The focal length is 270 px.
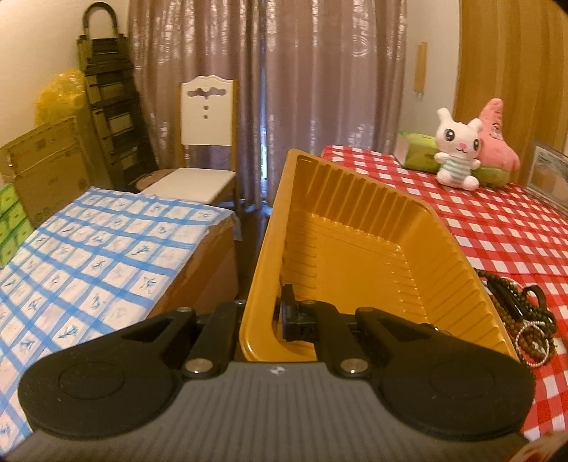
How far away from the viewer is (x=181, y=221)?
2.795ft

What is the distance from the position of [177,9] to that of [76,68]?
766 mm

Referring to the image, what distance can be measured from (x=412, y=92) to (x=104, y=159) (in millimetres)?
1828

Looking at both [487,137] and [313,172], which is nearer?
[313,172]

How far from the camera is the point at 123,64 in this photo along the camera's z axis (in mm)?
1449

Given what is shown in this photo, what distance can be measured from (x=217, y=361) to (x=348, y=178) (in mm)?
268

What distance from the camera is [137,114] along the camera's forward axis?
5.569 ft

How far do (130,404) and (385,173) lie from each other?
1.964ft

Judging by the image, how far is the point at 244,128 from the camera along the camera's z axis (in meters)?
1.541

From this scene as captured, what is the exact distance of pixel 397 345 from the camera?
0.214 ft

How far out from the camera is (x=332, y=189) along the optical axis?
0.301m

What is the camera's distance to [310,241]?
0.270 meters

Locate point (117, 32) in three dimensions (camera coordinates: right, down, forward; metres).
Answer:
(-1.198, -1.440, 1.309)

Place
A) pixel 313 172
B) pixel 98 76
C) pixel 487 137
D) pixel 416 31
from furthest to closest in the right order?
1. pixel 98 76
2. pixel 416 31
3. pixel 487 137
4. pixel 313 172

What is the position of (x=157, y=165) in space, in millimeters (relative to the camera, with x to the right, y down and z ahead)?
(-952, -468, 1923)

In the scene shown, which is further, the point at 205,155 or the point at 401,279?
the point at 205,155

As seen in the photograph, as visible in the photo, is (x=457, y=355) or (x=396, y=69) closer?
(x=457, y=355)

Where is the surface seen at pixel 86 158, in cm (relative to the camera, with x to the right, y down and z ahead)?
(-119.0, -40.8, 129.8)

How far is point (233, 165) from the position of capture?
1402 mm

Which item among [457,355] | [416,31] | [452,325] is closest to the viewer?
[457,355]

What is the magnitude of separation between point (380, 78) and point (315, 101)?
0.401m

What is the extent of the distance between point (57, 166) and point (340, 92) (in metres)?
1.514

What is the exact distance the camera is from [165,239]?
76.7 centimetres
